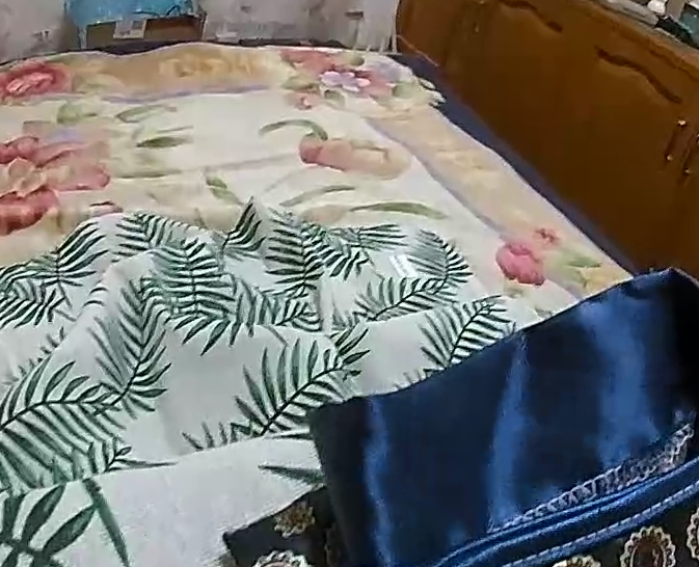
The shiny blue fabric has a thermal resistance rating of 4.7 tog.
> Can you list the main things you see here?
I see a bed with a flowered cover, a white cloth with a green leaf print, a shiny blue fabric with patterned dark cloth, and a brown wooden cabinet.
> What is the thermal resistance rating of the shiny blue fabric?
The shiny blue fabric is rated at 4.7 tog.
> Is it the case that the floral blanket @ (27, 187) is closer to the camera than the wooden cabinet @ (681, 115)?
yes
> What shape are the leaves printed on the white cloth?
They are feathery fronds with many narrow, pointed leaflets along a central stem.
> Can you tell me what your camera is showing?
It shows several patterned and shiny fabrics lying on or held over a bed, with wooden furniture along the right side of the room.
